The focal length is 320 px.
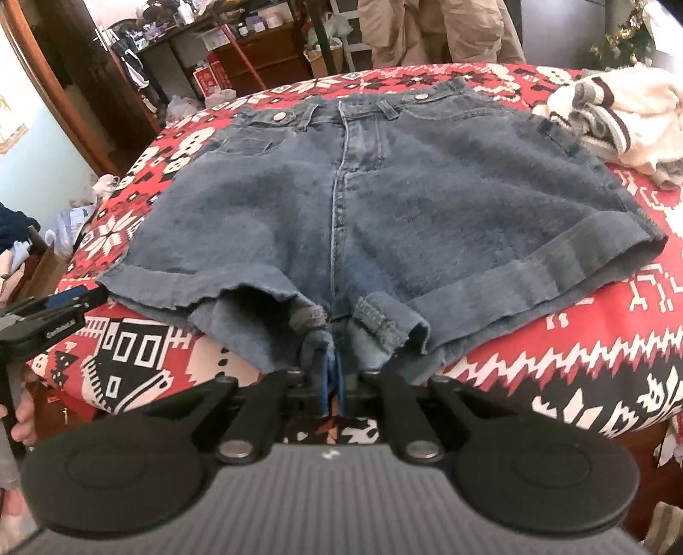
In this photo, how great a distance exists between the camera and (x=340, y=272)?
21.5 cm

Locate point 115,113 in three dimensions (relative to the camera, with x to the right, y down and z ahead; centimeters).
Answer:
(-177.0, -138.1, 190.9)

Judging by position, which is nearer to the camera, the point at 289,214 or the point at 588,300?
the point at 588,300

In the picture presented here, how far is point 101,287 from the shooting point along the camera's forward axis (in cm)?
26.4

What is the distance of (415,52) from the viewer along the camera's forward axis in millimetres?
874

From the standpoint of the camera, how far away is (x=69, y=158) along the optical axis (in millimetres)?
1159

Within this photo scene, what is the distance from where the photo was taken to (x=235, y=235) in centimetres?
26.2

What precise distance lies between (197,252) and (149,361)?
10.3 cm

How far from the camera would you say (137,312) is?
0.845 feet

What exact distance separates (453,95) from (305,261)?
0.951ft

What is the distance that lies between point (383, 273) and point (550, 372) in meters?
0.127

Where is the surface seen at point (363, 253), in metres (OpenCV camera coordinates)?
(0.024, -0.019, 0.219)

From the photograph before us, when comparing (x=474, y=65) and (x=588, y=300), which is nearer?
(x=588, y=300)

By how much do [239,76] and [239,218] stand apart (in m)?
1.721

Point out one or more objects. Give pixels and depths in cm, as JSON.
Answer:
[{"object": "denim shorts", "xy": [376, 214], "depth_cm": 23.4}]

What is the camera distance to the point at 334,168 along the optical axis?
0.923ft

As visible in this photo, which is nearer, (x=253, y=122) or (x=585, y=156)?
(x=585, y=156)

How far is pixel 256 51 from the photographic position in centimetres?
136.5
